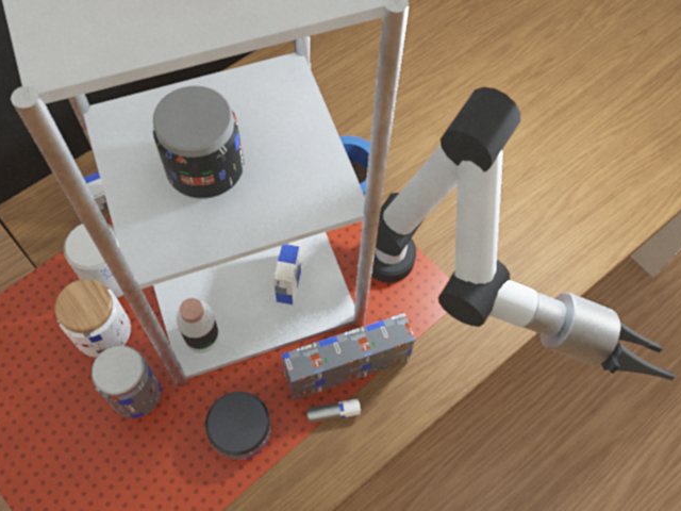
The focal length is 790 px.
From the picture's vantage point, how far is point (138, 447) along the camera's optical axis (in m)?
1.052

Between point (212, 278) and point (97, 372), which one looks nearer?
point (97, 372)

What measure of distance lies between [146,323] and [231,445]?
240 millimetres

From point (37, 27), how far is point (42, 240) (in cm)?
69.5

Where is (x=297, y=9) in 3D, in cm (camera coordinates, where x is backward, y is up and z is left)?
(-55.9, 17.5, 3.1)

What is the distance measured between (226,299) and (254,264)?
6.8cm

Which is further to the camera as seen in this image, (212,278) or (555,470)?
(555,470)

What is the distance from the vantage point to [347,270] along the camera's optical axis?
3.841ft

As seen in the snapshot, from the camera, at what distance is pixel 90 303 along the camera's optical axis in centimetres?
102.6

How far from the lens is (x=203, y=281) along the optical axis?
1.146m

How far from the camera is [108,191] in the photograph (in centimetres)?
84.9

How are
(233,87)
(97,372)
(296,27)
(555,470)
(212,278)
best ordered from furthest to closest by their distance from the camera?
(555,470) > (212,278) > (97,372) > (233,87) > (296,27)

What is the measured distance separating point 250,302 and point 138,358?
20.0 cm

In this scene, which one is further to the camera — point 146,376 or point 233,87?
point 146,376

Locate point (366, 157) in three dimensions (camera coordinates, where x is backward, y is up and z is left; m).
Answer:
(-1.221, 0.153, -0.041)

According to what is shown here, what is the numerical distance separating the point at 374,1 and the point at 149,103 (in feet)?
1.359

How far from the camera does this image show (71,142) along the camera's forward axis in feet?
4.915

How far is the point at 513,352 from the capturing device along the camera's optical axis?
3.684 feet

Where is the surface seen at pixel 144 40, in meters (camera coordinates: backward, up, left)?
(-0.543, 0.147, 0.135)

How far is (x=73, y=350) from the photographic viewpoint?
1.108 meters

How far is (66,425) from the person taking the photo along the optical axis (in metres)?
1.063

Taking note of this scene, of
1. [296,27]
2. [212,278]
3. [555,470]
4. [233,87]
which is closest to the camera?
[296,27]

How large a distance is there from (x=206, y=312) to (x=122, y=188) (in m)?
0.242
